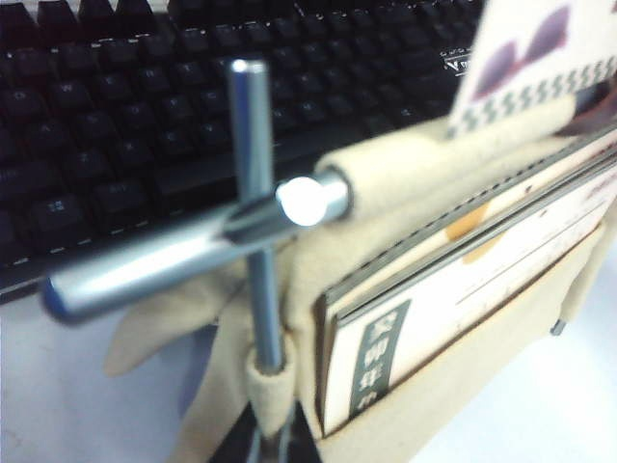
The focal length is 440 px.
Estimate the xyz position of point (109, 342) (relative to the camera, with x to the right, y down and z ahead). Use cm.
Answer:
(-8.3, 4.4, 17.5)

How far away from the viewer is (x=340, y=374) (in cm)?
10.6

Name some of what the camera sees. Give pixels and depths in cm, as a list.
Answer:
- canvas-sleeved rod (253,194): 7.0 cm

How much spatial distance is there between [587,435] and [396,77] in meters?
0.216

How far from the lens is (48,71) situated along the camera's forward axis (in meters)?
0.187

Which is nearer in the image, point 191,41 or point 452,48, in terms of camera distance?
point 191,41

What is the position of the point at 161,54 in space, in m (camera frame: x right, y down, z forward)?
(-0.072, -0.083, 0.205)

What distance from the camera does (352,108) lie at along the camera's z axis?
23.3cm

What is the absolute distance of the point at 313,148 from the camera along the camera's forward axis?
0.215 meters

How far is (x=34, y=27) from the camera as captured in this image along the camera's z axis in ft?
0.627

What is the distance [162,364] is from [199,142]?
0.317ft

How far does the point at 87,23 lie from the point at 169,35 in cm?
3.6

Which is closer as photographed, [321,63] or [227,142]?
[227,142]

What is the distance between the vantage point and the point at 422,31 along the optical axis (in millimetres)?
283

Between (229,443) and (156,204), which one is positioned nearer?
(229,443)

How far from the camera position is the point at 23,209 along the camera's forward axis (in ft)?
0.537

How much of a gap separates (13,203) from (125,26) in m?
0.102

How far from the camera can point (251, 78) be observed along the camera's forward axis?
0.061m
